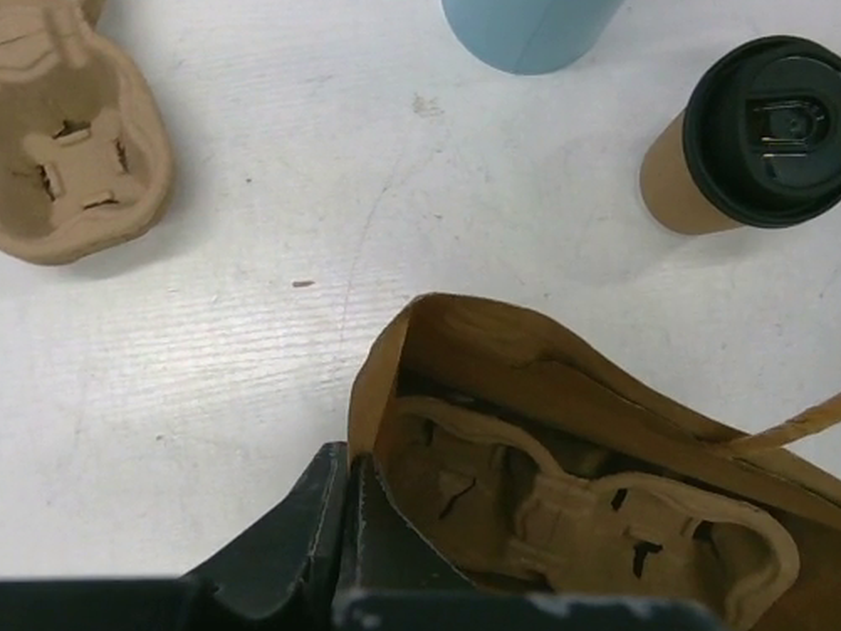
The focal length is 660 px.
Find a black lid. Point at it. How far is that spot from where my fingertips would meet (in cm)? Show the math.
Where the fingertips would meet: at (350, 464), depth ~ 14.9 cm
Black lid: at (776, 130), depth ~ 30.2 cm
Forward = object depth - fingertip depth = 30.2 - 14.9 = 15.3 cm
Right of the fingertips ~ 19.2 cm
Down from the fingertips ~ -13.7 cm
Distance = sqrt(forward**2 + right**2 + down**2) = sqrt(15.3**2 + 19.2**2 + (-13.7)**2) = 28.1 cm
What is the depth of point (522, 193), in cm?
39.8
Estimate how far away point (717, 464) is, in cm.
28.9
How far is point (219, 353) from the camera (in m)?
0.390
